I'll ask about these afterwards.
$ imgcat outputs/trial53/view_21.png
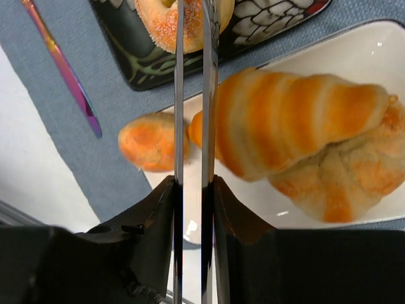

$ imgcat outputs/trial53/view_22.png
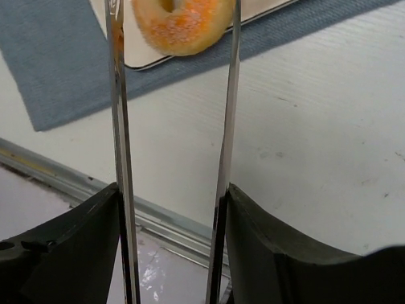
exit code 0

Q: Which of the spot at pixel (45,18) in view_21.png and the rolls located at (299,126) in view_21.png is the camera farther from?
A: spot at pixel (45,18) in view_21.png
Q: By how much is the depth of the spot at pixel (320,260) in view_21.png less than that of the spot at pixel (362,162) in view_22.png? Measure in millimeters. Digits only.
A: 256
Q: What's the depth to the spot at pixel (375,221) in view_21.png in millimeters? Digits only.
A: 219
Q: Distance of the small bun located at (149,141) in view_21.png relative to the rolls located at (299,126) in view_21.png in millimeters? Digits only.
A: 128
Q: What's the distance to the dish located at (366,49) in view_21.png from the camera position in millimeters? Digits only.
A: 174
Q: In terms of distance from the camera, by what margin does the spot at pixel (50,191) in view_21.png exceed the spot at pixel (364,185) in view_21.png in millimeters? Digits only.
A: 228
